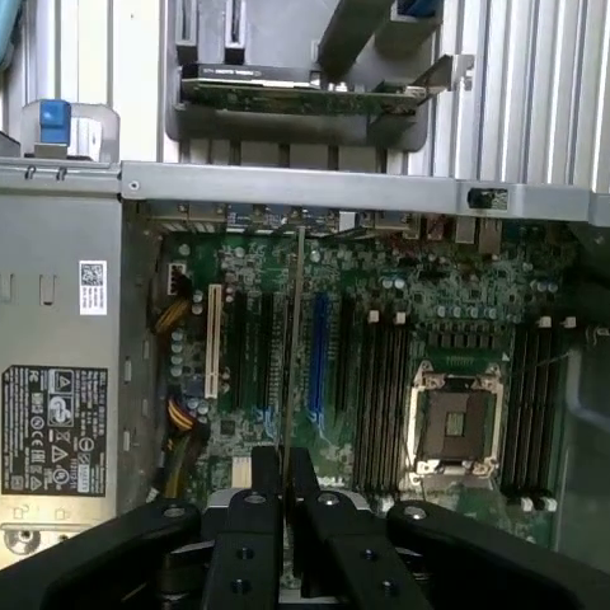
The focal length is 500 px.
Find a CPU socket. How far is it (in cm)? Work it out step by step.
Position in the image: (455, 409)
Edge pixels: (452, 482), (456, 375)
Size in pixels = √((456 - 452)² + (482 - 375)²) = 107 px
Real size ≈ 8.7 cm
Distance from the camera = focal length · real size / size in pixels = 500 · 8.7 / 107 = 40.7 cm
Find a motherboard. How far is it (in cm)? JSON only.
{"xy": [399, 355], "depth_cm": 39.3}
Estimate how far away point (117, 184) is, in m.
0.228
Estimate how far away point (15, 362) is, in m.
0.236
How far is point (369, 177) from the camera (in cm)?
23.3
